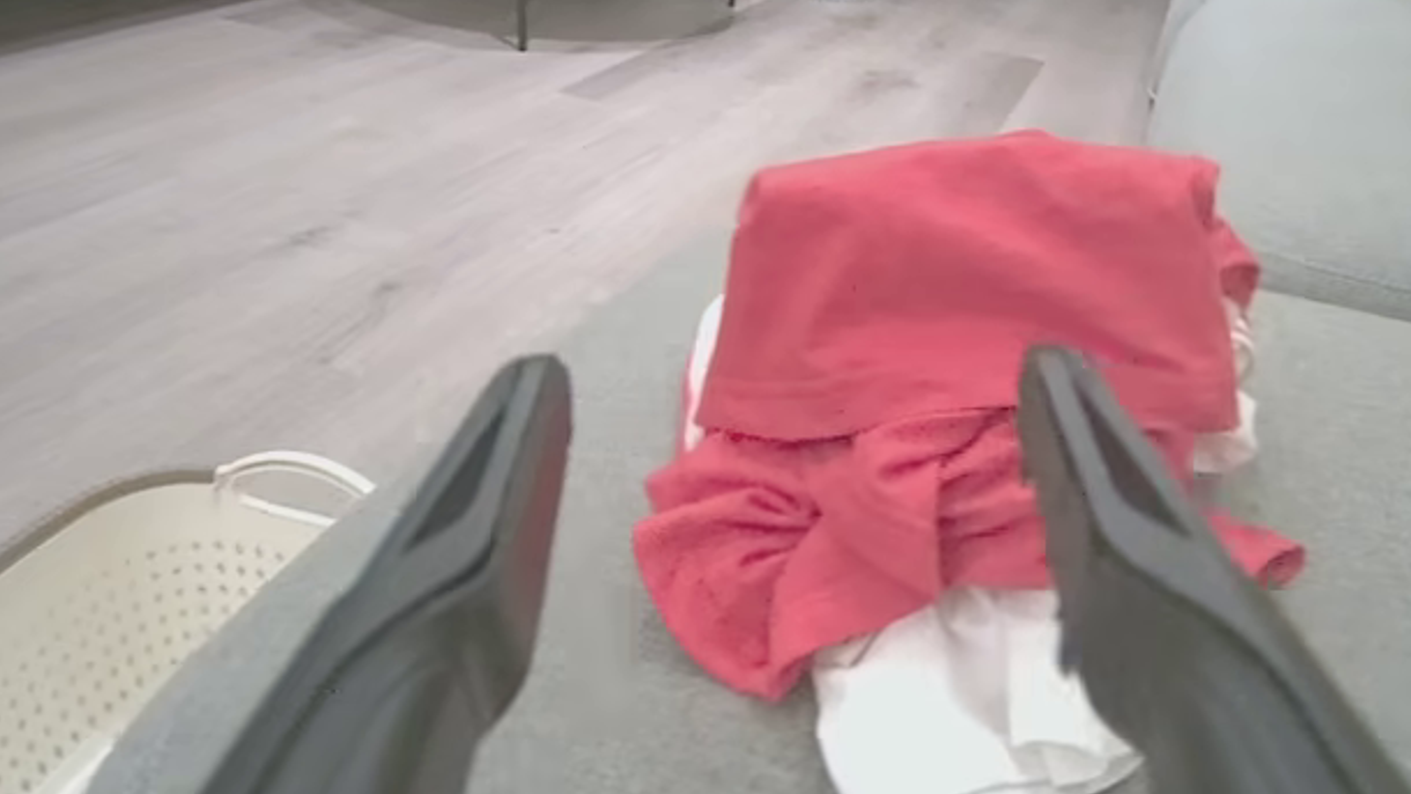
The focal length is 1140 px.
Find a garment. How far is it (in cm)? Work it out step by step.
Position in the image: (944, 253)
Edges: (841, 158), (1017, 588)
Apparent size = sqrt((1017 - 841)**2 + (588 - 158)**2) = 465 px
True size ~ 12.4 cm
Distance from the camera = focal length * true size / apparent size = 1140 * 12.4 / 465 = 30.4 cm
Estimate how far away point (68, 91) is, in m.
1.684
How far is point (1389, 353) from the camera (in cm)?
50.4
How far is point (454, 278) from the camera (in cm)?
128.4
